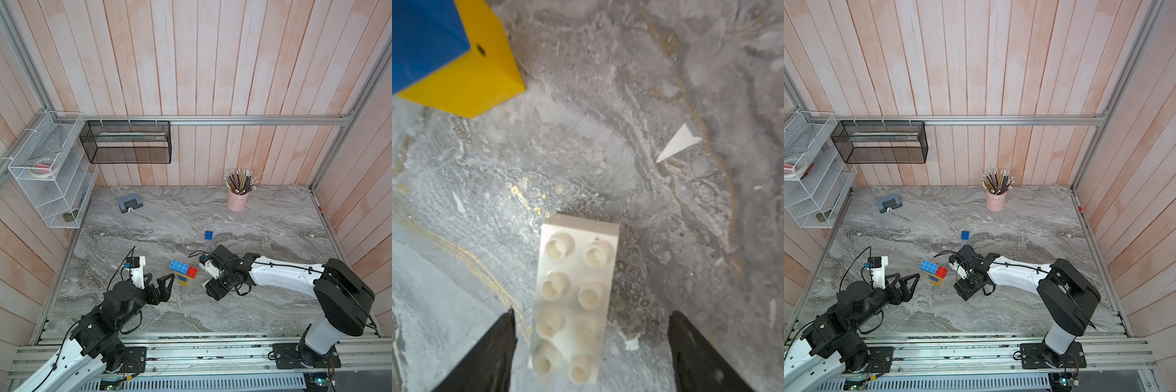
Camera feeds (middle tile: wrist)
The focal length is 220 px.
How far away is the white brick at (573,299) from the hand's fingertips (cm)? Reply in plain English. The white brick at (573,299) lies roughly 1.4 centimetres from the fingertips.
